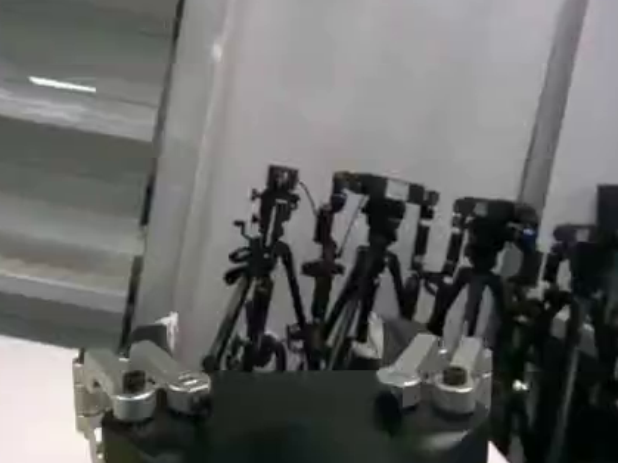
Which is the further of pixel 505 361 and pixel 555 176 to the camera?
pixel 555 176

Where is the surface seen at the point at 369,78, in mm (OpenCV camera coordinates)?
(191, -490, 1588)

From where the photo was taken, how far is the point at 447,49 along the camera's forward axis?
1.600 metres

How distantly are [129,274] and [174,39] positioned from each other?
57.9 centimetres

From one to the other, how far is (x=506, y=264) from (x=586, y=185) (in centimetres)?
66.0

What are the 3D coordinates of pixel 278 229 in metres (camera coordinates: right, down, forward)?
(-0.067, -0.005, 1.021)

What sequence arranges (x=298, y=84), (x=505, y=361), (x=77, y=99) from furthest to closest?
(x=298, y=84) > (x=77, y=99) > (x=505, y=361)

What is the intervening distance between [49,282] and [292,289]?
550mm

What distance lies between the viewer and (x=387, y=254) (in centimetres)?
121.1

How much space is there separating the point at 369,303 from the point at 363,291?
0.046 metres

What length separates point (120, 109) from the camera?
1.326 m

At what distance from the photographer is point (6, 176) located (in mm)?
1288

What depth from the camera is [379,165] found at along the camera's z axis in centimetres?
162.0

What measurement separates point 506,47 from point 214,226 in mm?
1096

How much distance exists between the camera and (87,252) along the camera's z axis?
1.265 meters

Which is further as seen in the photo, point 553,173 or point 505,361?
point 553,173

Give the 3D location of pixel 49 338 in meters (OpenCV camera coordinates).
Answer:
(-0.723, 0.298, 1.299)

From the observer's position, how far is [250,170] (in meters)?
1.541

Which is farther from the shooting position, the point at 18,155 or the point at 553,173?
the point at 553,173

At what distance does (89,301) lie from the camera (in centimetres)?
95.7

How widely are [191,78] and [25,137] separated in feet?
1.813

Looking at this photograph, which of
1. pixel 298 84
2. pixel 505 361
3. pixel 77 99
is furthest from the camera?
pixel 298 84

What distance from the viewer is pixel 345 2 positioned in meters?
1.553
